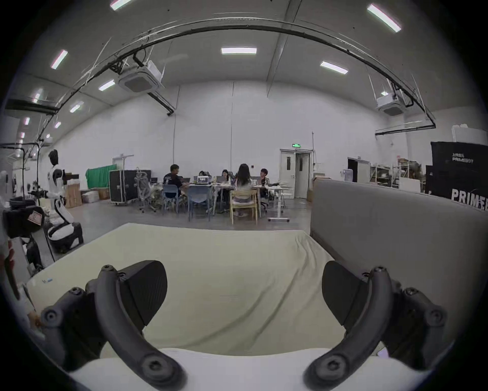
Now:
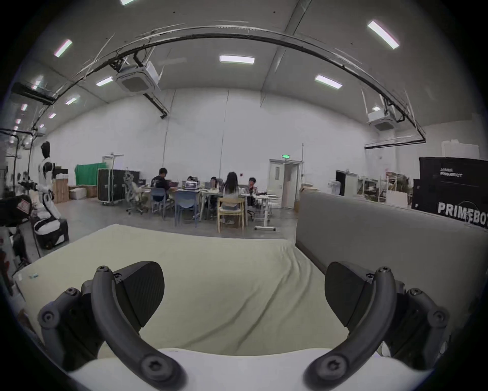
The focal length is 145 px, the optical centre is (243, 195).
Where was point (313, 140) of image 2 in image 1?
[323, 128]
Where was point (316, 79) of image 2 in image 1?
[321, 65]
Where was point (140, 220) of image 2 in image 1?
[154, 218]
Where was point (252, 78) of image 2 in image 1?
[256, 68]
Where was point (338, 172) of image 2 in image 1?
[349, 159]
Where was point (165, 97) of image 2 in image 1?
[170, 95]
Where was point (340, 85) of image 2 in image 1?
[346, 71]
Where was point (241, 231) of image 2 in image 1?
[254, 223]
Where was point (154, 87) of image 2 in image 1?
[158, 85]
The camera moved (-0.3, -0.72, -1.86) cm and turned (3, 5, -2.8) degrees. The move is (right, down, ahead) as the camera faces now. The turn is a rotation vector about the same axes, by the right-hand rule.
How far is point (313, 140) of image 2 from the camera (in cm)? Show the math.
Same point in image 1: (323, 128)
Lens distortion: too large to triangulate
Depth: about 610.3 cm
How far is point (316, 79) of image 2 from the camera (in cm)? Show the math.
Same point in image 1: (321, 65)
Lens distortion: too large to triangulate
Depth: about 401.2 cm
